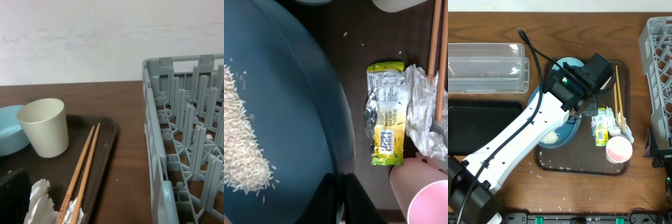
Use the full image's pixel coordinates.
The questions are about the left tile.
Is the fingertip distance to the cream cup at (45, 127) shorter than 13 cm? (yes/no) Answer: No.
